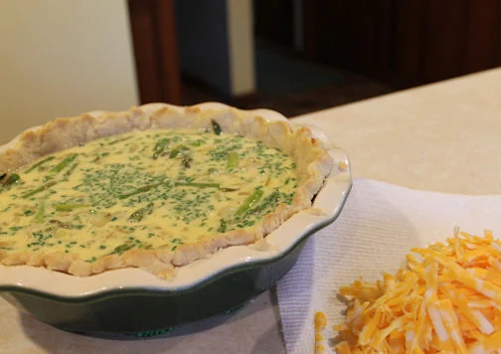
At its longest, the asparagus spear near (x=197, y=184) measures roughly 0.036 m.
The distance between the lens and the asparagus spear near (x=197, y=184) is 0.715 m.
